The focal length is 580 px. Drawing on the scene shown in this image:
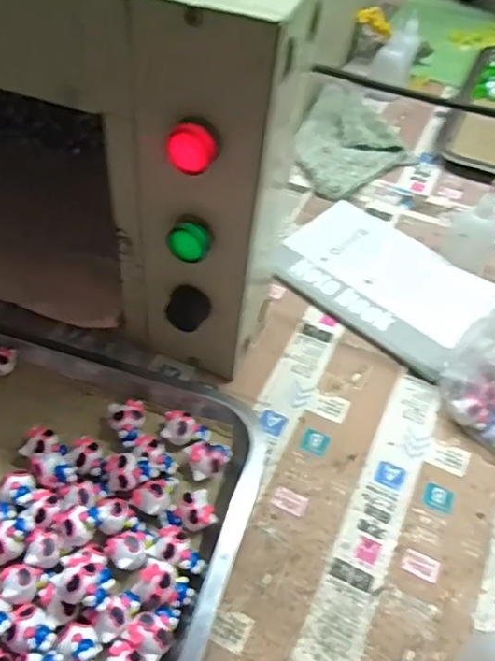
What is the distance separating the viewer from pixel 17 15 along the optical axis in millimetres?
325

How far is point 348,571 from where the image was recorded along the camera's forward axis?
38.8 cm

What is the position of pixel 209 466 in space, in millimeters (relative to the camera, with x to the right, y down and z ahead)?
(-28, 96, 403)

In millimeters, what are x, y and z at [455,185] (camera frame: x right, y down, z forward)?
(227, -159, 683)

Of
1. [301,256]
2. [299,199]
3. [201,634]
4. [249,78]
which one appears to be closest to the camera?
[249,78]

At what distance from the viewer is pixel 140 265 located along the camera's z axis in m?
0.418

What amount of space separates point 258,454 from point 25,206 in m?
0.460

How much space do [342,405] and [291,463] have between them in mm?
69

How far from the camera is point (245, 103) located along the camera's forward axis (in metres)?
0.306

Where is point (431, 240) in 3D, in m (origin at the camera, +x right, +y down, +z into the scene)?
(0.180, -0.088, 0.608)

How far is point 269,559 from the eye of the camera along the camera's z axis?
385 mm

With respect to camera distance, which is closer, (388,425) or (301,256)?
(388,425)

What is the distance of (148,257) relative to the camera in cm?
41.2

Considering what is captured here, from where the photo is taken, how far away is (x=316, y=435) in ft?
1.474

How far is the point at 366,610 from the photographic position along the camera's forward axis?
37.4cm

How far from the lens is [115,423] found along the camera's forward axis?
0.415 meters

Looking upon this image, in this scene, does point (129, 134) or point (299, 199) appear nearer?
point (129, 134)

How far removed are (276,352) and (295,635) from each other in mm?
224

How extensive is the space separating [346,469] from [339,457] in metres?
0.011

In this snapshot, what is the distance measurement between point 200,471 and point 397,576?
0.147 metres

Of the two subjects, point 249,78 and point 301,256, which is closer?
point 249,78

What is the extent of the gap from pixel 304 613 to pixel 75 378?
24.9cm

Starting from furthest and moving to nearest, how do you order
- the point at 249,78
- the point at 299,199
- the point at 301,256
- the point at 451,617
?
the point at 299,199 > the point at 301,256 > the point at 451,617 > the point at 249,78
